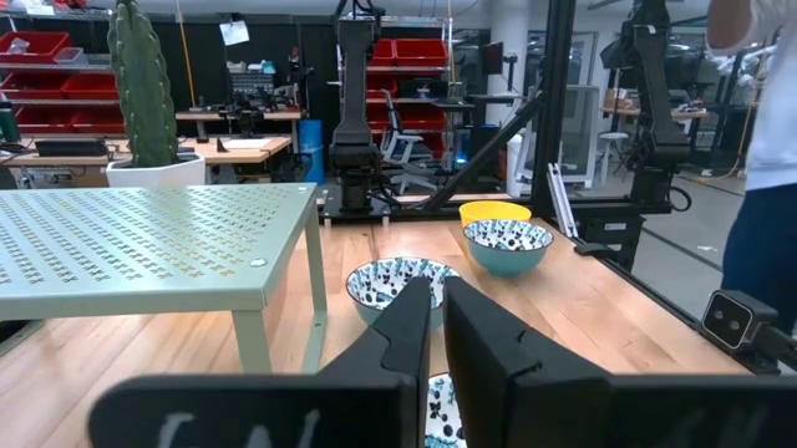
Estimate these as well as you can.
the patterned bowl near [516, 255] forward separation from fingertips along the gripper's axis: 35.6 centimeters
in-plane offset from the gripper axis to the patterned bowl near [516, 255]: right: 12.8 centimeters, down: 14.5 centimeters
